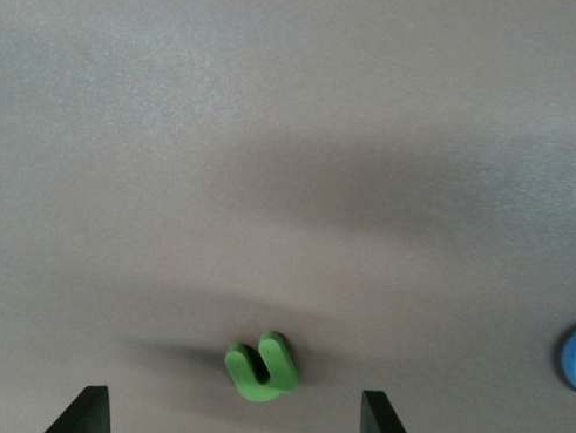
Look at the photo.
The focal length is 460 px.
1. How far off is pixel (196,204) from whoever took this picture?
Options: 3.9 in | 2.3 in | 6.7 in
6.7 in
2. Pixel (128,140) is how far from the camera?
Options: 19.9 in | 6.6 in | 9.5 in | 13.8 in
6.6 in
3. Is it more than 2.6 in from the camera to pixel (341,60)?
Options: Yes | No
Yes
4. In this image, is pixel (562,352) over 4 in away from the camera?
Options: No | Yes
Yes
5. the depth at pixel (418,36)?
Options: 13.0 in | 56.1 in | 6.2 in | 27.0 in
6.2 in
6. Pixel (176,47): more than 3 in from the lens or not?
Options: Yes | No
Yes
